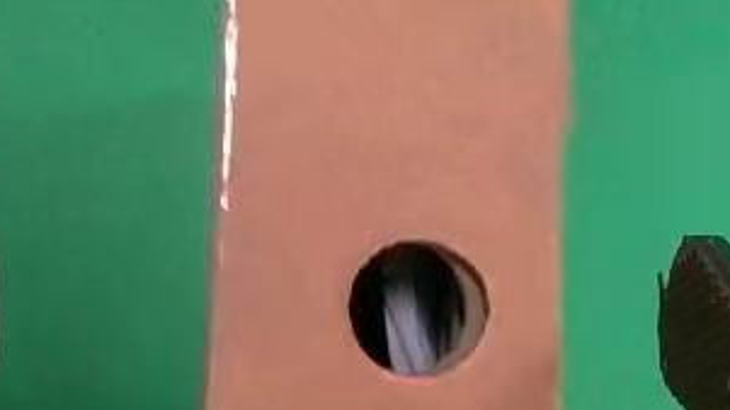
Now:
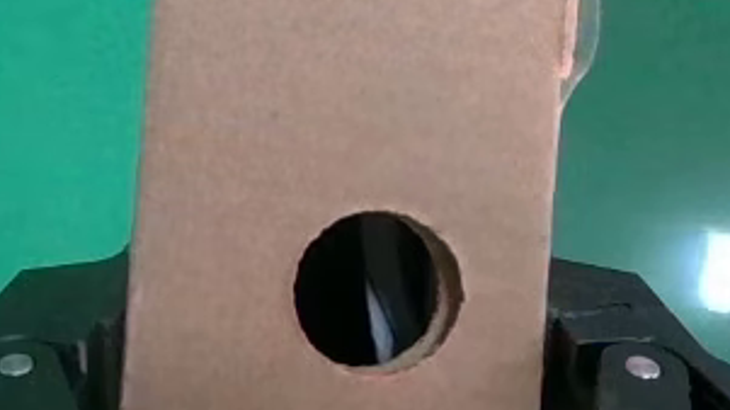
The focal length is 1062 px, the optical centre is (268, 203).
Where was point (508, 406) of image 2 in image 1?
moved
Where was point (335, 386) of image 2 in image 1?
moved
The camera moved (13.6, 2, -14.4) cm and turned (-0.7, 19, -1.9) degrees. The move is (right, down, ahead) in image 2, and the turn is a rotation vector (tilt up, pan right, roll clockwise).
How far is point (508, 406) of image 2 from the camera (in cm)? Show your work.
Same point in image 1: it moved, so can't triangulate
Depth by eye ~ 12.4 cm
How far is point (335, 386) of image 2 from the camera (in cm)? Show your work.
Same point in image 1: it moved, so can't triangulate
Depth by eye ~ 12.3 cm
